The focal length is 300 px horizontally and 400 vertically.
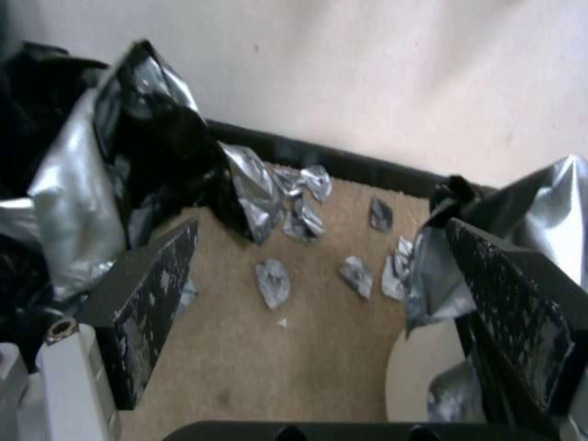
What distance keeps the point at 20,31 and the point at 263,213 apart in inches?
14.42

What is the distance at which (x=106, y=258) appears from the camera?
0.283m

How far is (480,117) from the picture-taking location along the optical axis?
475 mm

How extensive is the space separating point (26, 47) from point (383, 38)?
0.470 m

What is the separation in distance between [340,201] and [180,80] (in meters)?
0.337

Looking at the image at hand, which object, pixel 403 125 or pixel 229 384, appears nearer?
pixel 229 384

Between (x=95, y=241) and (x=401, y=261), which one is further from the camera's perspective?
(x=401, y=261)

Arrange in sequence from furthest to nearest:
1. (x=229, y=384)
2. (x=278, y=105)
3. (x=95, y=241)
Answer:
(x=278, y=105) → (x=229, y=384) → (x=95, y=241)

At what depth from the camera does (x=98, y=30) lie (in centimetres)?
39.3

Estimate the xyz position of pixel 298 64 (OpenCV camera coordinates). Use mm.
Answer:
(5, -167, 428)

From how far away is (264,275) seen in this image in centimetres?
46.6

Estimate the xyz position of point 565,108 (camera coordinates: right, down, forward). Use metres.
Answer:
(0.413, -0.128, 0.453)

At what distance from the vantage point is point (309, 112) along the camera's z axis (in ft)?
1.598

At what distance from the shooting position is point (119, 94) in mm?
276

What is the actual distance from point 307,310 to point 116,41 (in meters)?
0.393

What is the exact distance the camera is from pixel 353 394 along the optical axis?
1.425 feet

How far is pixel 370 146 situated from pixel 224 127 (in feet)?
0.838

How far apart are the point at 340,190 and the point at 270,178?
195 millimetres

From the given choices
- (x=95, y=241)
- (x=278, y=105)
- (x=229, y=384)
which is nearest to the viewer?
(x=95, y=241)

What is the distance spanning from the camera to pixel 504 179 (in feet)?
1.851

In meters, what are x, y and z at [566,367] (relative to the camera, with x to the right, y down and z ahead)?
(0.068, 0.028, 0.075)

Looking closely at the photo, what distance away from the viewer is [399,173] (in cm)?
57.5

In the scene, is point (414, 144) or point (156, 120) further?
point (414, 144)
